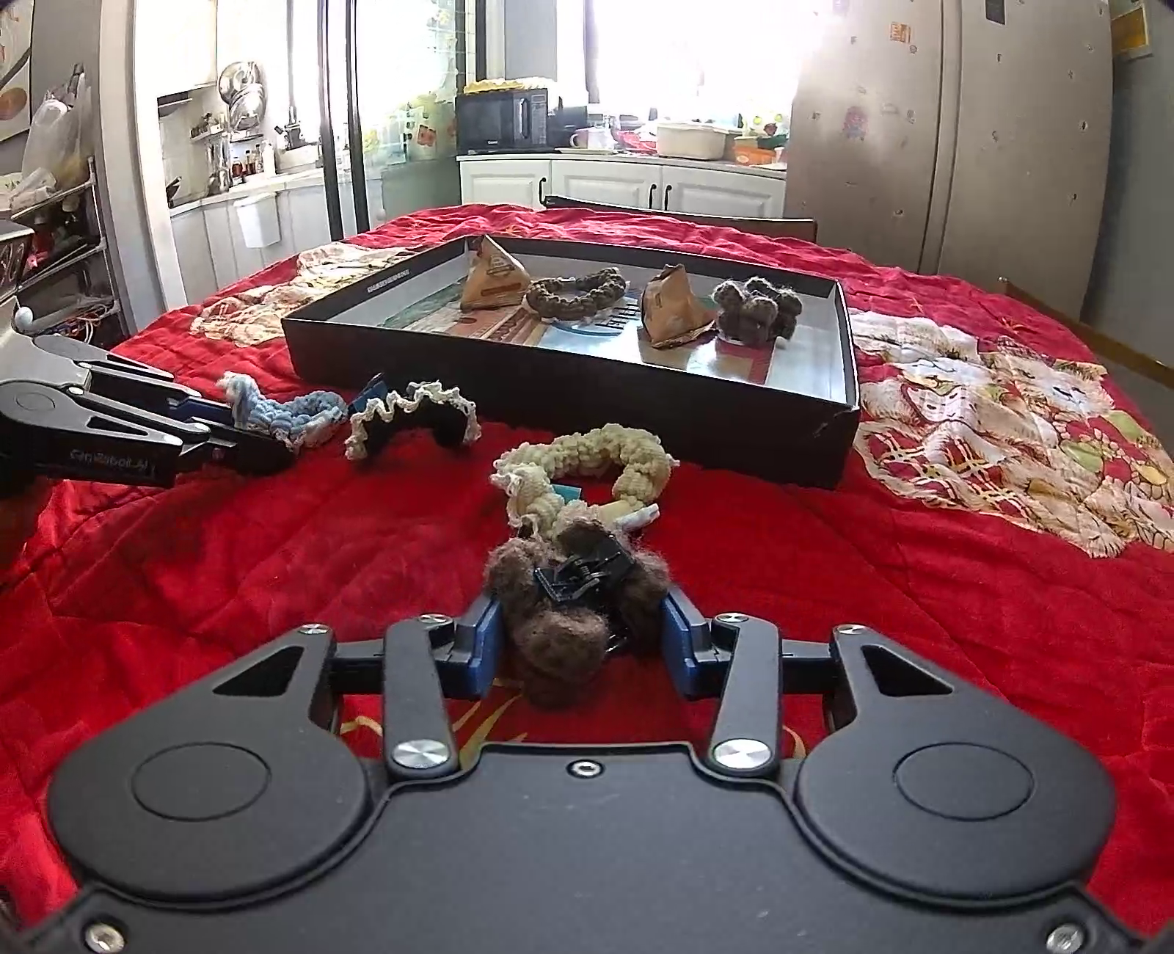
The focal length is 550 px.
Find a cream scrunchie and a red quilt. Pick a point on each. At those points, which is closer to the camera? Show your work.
Cream scrunchie: pixel (523, 472), depth ≈ 19.4 cm
Red quilt: pixel (132, 594), depth ≈ 15.9 cm
Compare the depths: 15.9 < 19.4
Closer: red quilt
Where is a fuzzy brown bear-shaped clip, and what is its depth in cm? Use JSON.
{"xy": [577, 594], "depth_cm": 12.8}
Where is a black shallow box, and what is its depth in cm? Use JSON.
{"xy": [776, 415], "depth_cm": 21.0}
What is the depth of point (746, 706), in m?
0.07
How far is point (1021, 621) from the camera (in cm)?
15.0
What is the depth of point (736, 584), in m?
0.18
